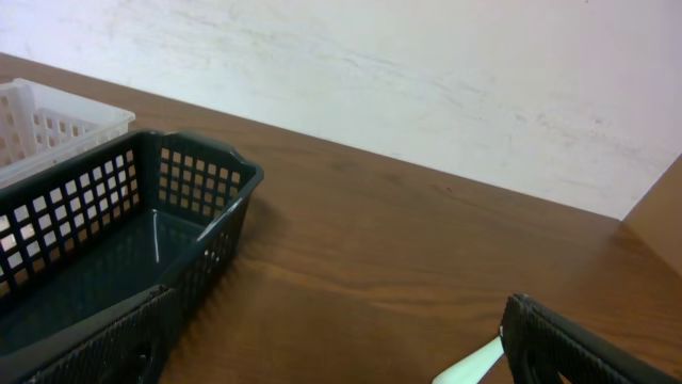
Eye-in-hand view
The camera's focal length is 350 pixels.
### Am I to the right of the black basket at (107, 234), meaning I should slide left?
yes

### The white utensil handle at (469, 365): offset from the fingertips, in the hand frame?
right: 0.112 m, then down: 0.187 m, then forward: 0.134 m

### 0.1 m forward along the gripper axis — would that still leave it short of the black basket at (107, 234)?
yes

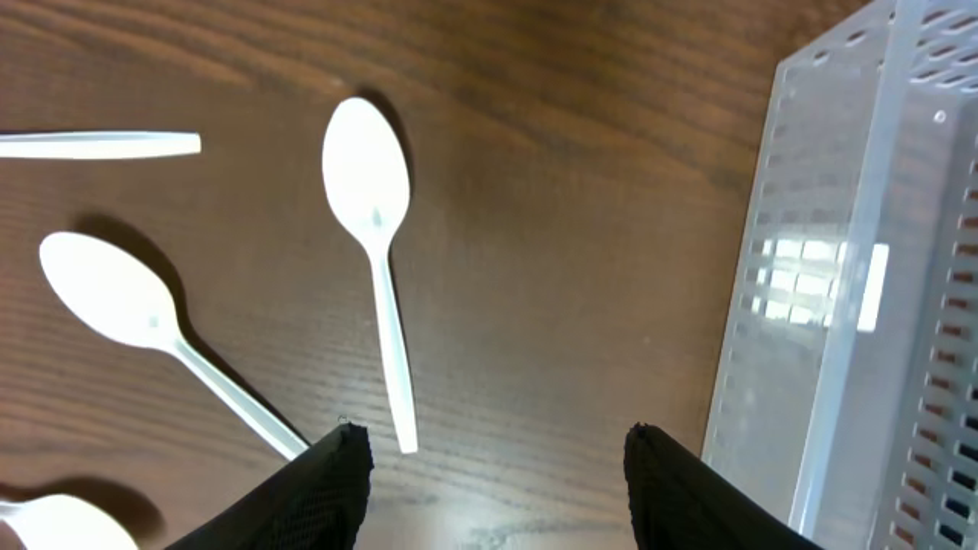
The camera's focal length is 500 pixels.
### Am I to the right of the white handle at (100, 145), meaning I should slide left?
yes

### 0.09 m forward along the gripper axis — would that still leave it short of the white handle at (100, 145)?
yes

